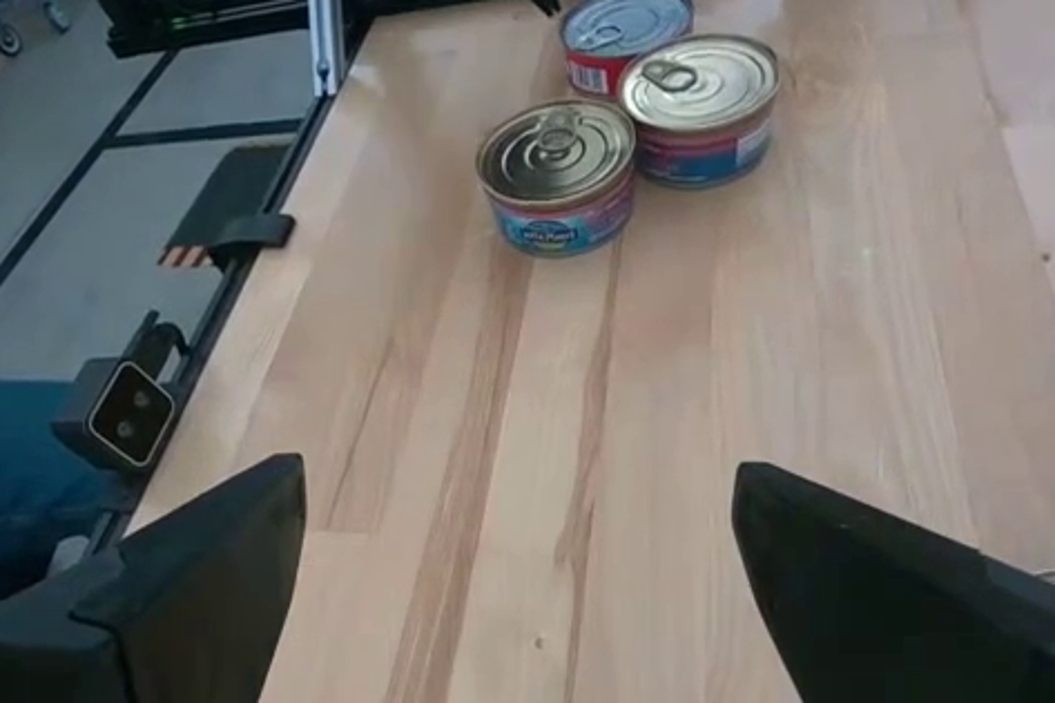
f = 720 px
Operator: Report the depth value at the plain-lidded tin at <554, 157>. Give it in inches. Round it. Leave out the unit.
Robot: 15
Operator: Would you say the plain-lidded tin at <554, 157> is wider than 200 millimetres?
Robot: No.
